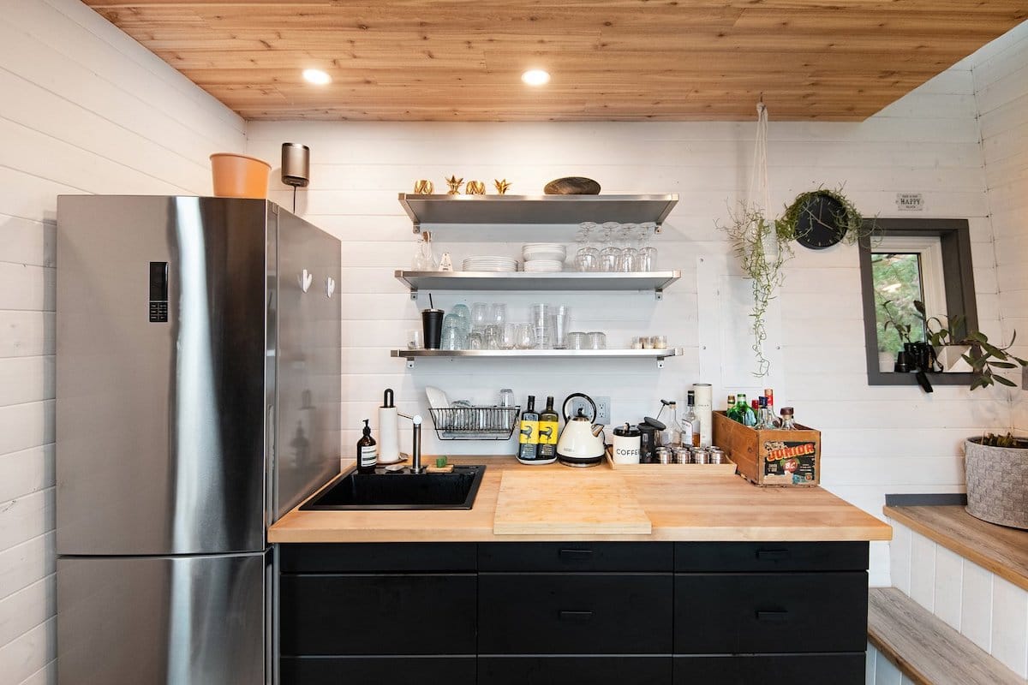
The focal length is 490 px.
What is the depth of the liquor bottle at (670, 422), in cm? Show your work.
Endpoints: (666, 399), (673, 446)
True size ≈ 22.4 cm
Size in pixels = sqrt((673 - 666)^2 + (446 - 399)^2) = 48 px
Distance from the camera = focal length * true size / size in pixels = 490 * 22.4 / 48 = 228.7 cm
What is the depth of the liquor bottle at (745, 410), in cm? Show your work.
Endpoints: (742, 393), (750, 427)
True size ≈ 15.0 cm
Size in pixels = sqrt((750 - 742)^2 + (427 - 393)^2) = 35 px
Distance from the camera = focal length * true size / size in pixels = 490 * 15.0 / 35 = 210.0 cm
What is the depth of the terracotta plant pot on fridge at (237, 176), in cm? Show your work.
Endpoints: (211, 169), (271, 169)
True size ≈ 21.6 cm
Size in pixels = 271 - 211 = 60 px
Distance from the camera = focal length * true size / size in pixels = 490 * 21.6 / 60 = 176.4 cm
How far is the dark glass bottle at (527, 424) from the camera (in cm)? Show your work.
Endpoints: (531, 395), (527, 461)
True size ≈ 29.6 cm
Size in pixels = sqrt((531 - 527)^2 + (461 - 395)^2) = 66 px
Distance from the camera = focal length * true size / size in pixels = 490 * 29.6 / 66 = 219.8 cm
